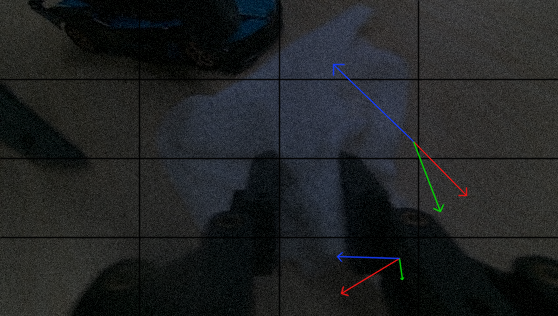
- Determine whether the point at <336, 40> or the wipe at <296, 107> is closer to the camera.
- The wipe at <296, 107>.
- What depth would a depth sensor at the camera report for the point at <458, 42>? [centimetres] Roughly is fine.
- 14 centimeters.
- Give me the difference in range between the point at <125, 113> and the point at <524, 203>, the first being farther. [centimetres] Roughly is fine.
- 6 centimeters.
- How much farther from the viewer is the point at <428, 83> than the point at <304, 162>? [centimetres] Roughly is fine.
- 5 centimeters.
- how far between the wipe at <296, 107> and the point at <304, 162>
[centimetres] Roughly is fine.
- 2 centimeters.
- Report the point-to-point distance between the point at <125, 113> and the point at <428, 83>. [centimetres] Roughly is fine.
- 15 centimeters.
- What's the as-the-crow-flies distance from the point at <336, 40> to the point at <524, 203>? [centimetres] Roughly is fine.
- 10 centimeters.
